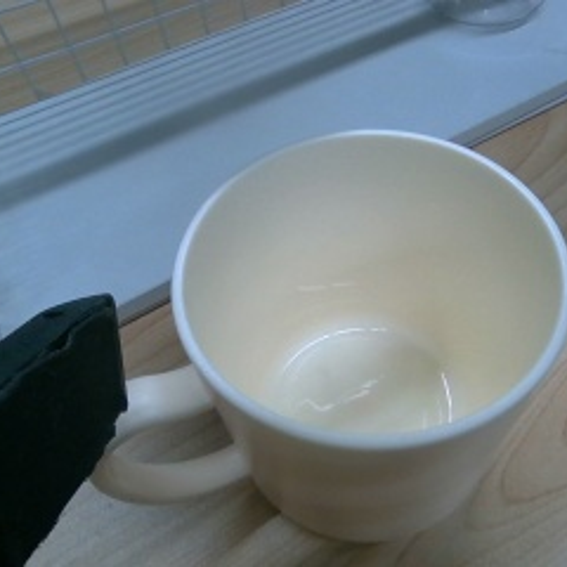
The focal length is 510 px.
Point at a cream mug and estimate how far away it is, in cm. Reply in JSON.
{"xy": [372, 275], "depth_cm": 17.1}
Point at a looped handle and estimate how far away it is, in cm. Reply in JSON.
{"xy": [140, 478], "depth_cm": 13.2}
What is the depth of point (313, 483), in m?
0.110
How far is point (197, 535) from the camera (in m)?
0.162
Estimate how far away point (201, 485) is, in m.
0.145
